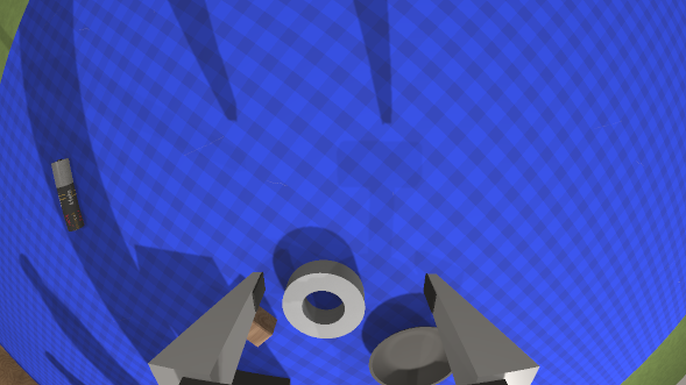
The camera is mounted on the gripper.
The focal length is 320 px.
Q1. What's the left/right, up/down, in/out move that gets the jaws onto the bowl at (410, 359)? Report lengths in centimeters. A rough figure will do.
A1. 6 cm right; 12 cm down; 5 cm forward

Q2. Work out how far the gripper fingertips are from the battery at (68, 194). Report lengths in centimeters. A rough figure will do.
A2. 25 cm

Q3. Relative to the gripper, how far over to the left or right is the cube at (261, 327)? Report lengths in centimeters. A rough figure will do.
A3. 7 cm left

Q4. I want to know the distance between the gripper fingertips and the roll of tape at (316, 316). Report lengths in centimeters. A rough figure will do.
A4. 8 cm

Q5. Lateral offset direction of the spot at pixel (502, 140) relative to the TCP: left or right?
A5. right

